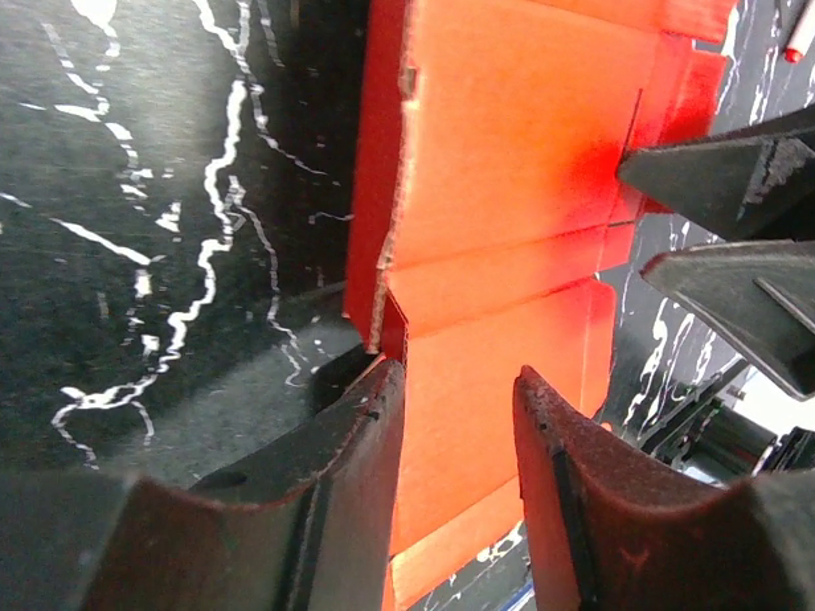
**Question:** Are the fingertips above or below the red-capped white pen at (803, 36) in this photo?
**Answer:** below

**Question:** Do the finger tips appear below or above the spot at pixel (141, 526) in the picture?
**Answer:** above

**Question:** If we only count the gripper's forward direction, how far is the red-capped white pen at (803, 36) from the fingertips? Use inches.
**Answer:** approximately 9.0 inches

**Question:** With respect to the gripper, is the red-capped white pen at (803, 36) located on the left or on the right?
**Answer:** right

